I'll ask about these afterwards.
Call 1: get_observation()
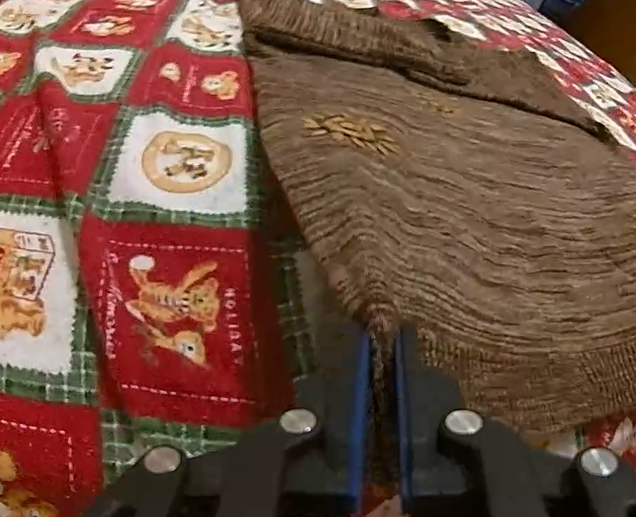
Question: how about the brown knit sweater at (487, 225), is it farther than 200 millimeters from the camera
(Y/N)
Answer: Y

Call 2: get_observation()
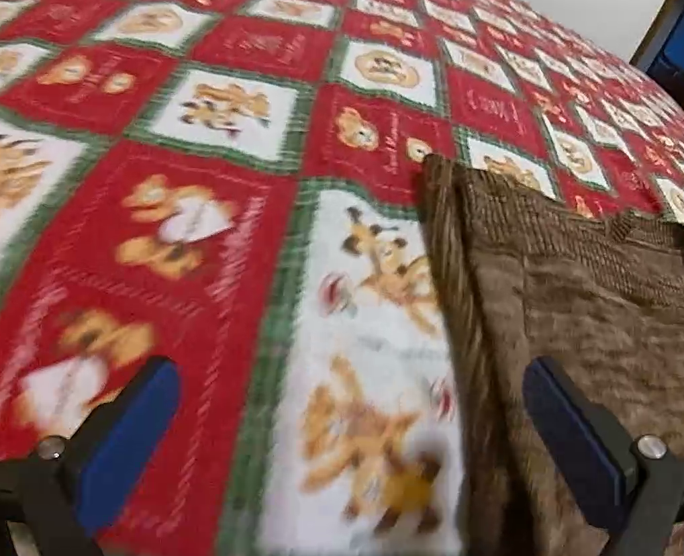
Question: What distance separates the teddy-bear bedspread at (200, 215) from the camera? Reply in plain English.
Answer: The camera is separated from the teddy-bear bedspread at (200, 215) by 158 millimeters.

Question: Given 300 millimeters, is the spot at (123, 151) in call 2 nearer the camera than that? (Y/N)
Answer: Y

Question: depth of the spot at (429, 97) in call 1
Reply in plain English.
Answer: The image puts the spot at (429, 97) in call 1 at a depth of 363 millimeters.

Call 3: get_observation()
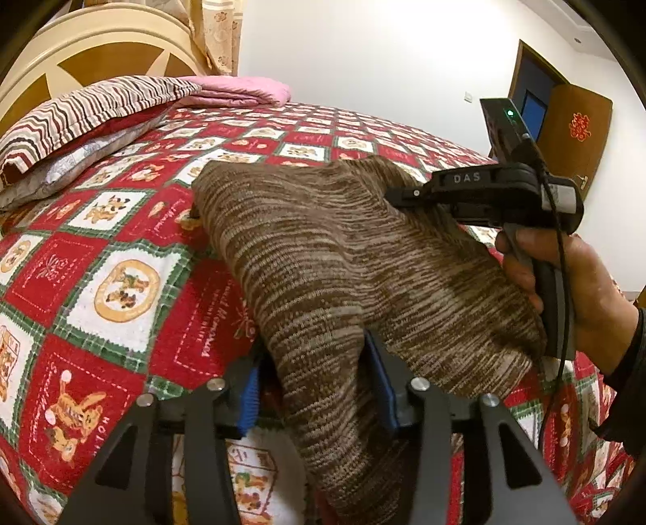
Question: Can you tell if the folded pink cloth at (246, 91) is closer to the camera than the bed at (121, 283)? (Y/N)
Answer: N

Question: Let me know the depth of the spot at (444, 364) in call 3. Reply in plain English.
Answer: Seen from the camera, the spot at (444, 364) in call 3 lies at a depth of 104 millimeters.

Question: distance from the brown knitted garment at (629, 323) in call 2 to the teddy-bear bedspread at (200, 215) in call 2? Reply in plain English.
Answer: The direct distance between the brown knitted garment at (629, 323) in call 2 and the teddy-bear bedspread at (200, 215) in call 2 works out to 215 millimeters.

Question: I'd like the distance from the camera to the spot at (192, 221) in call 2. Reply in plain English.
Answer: The z-distance from the camera to the spot at (192, 221) in call 2 is 155 millimeters.

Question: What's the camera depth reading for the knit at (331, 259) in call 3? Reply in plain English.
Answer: The camera is separated from the knit at (331, 259) in call 3 by 111 millimeters.

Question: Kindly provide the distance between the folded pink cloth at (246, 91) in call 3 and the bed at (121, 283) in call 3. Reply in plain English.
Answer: Going straight from the folded pink cloth at (246, 91) in call 3 to the bed at (121, 283) in call 3 covers 932 millimeters.

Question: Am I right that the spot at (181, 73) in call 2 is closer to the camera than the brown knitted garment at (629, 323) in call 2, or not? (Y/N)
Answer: N

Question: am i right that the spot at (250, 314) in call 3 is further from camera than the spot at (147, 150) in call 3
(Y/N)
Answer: N

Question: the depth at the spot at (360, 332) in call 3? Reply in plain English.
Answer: The distance from the camera to the spot at (360, 332) in call 3 comes out to 101 millimeters.

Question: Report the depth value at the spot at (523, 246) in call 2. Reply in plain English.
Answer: The estimated depth of the spot at (523, 246) in call 2 from the camera is 179 millimeters.

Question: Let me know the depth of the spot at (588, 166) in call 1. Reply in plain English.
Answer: The range from the camera to the spot at (588, 166) in call 1 is 352 millimeters.

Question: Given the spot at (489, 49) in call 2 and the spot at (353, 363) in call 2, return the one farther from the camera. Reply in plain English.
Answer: As for the spot at (489, 49) in call 2 and the spot at (353, 363) in call 2, the farther away is the spot at (489, 49) in call 2.

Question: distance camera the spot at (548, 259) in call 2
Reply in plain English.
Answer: From where the picture was taken, the spot at (548, 259) in call 2 is about 180 millimeters away.

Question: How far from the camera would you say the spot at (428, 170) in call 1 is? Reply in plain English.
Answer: The camera sees the spot at (428, 170) in call 1 at a depth of 269 millimeters.

